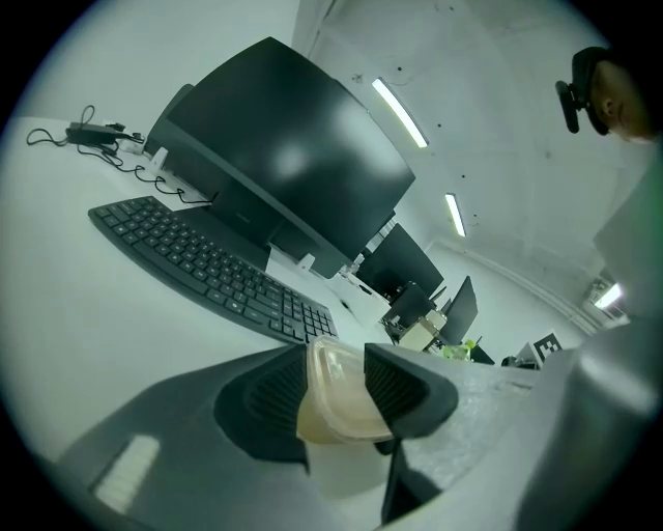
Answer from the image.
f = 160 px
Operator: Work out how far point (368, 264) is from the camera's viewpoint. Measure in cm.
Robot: About 86.8cm.
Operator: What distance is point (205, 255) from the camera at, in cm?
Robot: It's 18.2cm away.
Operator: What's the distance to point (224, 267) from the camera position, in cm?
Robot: Roughly 19.6cm.
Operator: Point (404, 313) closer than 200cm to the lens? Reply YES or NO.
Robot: YES
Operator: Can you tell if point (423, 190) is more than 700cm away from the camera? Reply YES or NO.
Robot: NO
